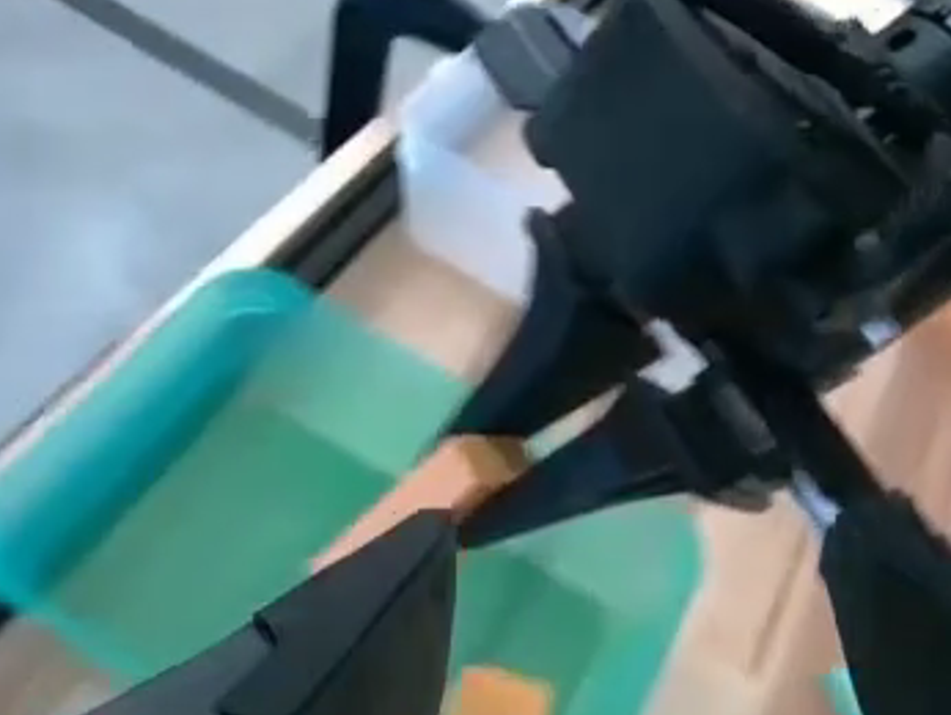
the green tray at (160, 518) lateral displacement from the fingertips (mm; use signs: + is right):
-156
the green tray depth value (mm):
308
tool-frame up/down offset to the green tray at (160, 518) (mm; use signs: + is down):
88
